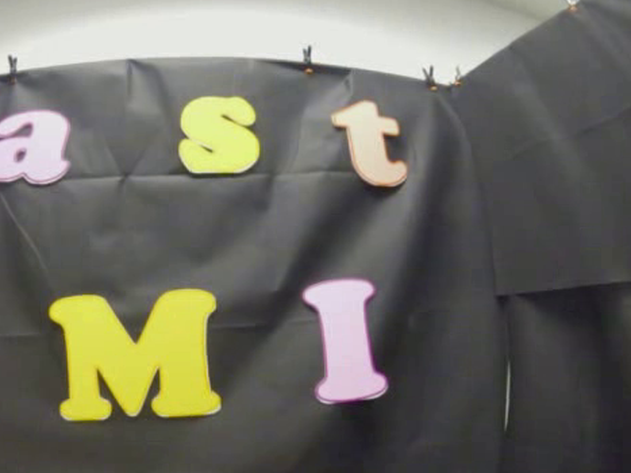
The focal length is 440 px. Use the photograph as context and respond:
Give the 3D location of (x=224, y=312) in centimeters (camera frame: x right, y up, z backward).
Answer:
(-20.0, -19.2, -93.4)

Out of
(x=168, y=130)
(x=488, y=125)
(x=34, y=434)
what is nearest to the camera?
(x=34, y=434)

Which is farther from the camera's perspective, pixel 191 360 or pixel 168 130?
pixel 168 130

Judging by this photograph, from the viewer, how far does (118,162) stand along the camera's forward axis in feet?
3.267

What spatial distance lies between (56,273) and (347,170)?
2.629 ft

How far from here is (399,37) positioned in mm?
1610

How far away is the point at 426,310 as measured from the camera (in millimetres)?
1087

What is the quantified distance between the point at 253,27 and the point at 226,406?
143.7cm

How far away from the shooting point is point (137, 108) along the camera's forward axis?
107.6 centimetres

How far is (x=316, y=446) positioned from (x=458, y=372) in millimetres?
427

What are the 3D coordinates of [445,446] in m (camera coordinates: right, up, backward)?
(0.364, -0.560, -0.947)

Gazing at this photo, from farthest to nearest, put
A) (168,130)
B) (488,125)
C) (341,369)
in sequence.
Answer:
(488,125)
(168,130)
(341,369)

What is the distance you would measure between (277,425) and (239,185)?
2.143 ft

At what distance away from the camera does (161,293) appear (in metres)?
0.906

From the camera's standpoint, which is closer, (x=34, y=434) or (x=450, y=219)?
(x=34, y=434)

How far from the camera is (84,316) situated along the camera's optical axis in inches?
32.52

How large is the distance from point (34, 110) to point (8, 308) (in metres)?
0.639

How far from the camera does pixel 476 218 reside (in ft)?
4.051

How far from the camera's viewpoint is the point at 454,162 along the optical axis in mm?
1316

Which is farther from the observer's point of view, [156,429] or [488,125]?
[488,125]

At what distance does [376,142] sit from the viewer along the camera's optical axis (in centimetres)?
125.8

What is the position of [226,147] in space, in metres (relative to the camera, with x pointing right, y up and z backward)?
(-0.219, 0.270, -1.112)

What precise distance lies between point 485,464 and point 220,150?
1.160 metres
